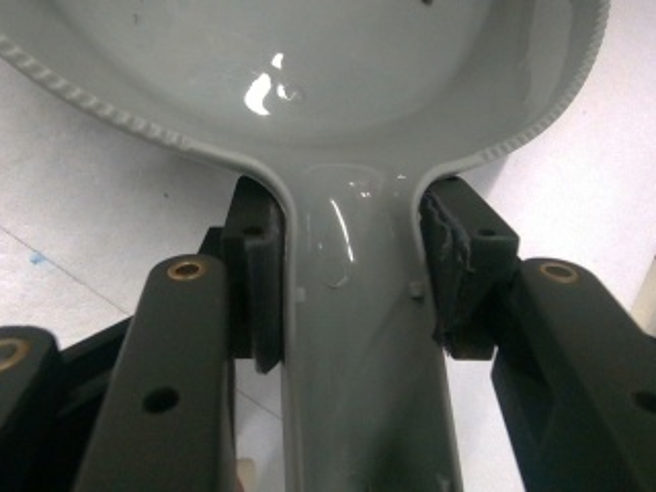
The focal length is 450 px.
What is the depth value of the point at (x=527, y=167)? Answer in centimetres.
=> approx. 15.1 cm
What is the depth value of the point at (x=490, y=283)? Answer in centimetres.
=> approx. 8.2 cm
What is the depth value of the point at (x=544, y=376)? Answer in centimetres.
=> approx. 6.7 cm
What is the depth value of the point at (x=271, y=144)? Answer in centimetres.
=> approx. 11.0 cm
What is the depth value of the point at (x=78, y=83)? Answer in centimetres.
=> approx. 8.2 cm
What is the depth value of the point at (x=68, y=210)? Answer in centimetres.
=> approx. 10.6 cm
